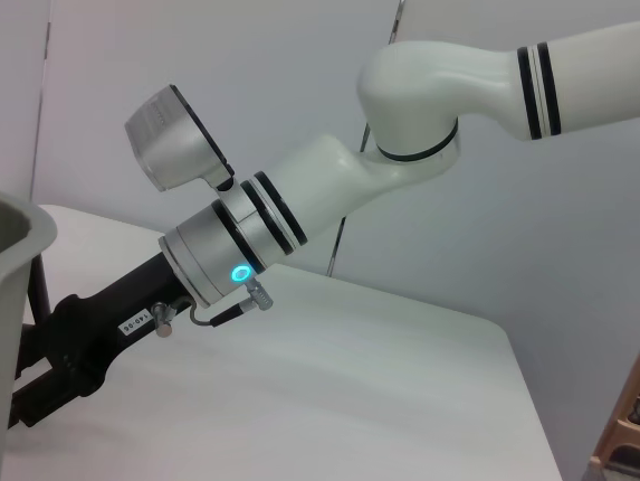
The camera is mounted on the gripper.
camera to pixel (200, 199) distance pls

Around 82.0cm.

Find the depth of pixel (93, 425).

Around 45.5cm.

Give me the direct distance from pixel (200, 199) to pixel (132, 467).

Around 43.8cm.

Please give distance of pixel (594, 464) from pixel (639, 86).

Around 182.6cm.

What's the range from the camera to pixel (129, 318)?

Around 41.7cm.

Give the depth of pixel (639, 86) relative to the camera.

Around 37.4cm.

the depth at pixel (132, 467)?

Around 42.7cm.

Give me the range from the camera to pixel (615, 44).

Around 37.4cm.

